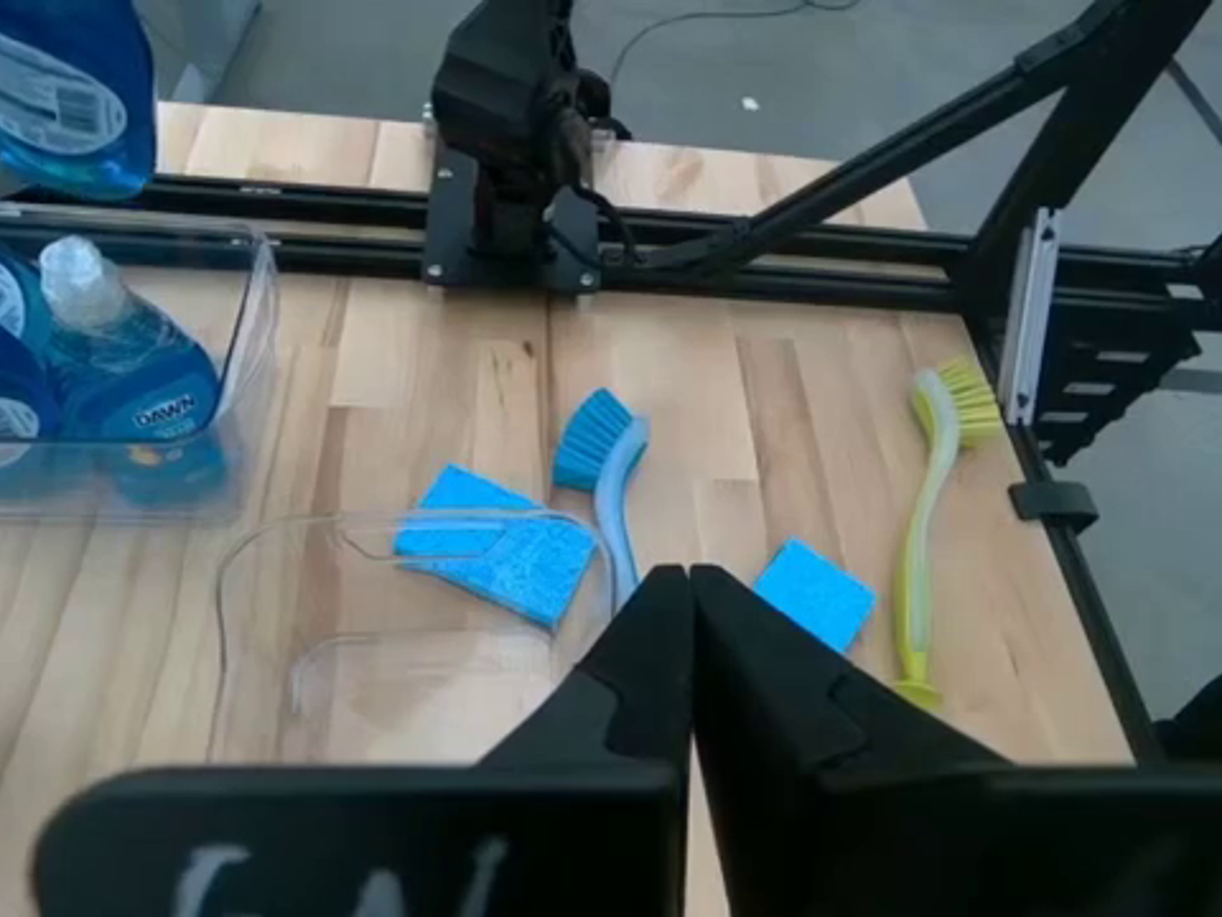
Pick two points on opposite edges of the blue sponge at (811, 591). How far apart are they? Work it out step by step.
Physical size ≈ 6.4 cm
Edge pixels: (769, 563), (862, 625)
Apparent size = √((862 - 769)² + (625 - 563)²) = 112 px
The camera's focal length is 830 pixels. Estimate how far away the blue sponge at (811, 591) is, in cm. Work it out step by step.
Distance = focal length × physical size / apparent size = 830 × 6.4 / 112 = 47.4 cm
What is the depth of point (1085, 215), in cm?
222.7
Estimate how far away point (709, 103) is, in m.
2.311
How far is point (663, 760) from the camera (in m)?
0.059
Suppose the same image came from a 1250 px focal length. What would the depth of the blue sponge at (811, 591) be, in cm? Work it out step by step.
Distance = focal length × physical size / apparent size = 1250 × 6.4 / 112 = 71.4 cm
